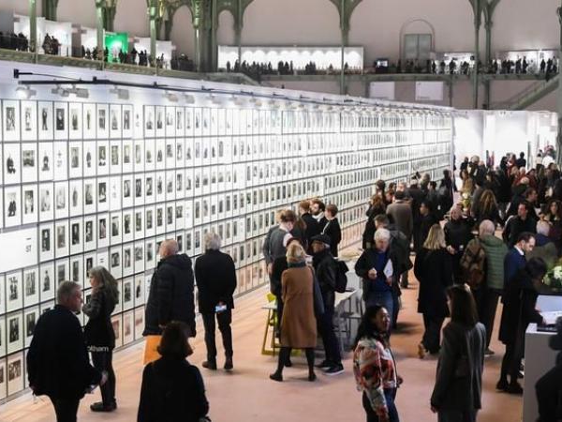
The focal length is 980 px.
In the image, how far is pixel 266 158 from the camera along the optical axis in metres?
17.3

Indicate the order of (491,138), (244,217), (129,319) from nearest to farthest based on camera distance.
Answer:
(129,319)
(244,217)
(491,138)

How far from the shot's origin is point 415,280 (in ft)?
59.7

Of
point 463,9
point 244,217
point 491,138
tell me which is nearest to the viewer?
point 244,217

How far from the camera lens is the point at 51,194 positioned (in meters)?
10.5

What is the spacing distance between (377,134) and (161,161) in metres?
13.4

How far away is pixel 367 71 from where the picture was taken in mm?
55879

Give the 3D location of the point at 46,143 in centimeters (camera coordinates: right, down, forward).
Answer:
(-249, -71, 1032)

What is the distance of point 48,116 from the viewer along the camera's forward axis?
1034 centimetres

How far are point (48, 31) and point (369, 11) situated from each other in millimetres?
21455

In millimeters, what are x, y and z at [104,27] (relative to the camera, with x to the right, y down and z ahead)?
(-8482, -8798, 46804)

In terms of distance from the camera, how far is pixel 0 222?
9537 millimetres

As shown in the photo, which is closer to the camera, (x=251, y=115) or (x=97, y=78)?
(x=97, y=78)

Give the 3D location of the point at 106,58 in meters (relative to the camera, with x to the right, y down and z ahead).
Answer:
(-7.76, -6.76, 43.25)

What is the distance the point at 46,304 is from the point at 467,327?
4.91 metres

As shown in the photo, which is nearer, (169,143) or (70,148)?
(70,148)

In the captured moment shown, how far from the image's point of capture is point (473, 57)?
55014mm

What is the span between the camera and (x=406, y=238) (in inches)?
586

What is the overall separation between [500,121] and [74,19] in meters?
20.0

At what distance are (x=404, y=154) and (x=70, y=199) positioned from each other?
1967 centimetres

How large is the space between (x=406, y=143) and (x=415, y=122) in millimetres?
1366

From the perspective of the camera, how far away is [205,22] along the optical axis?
56419 millimetres
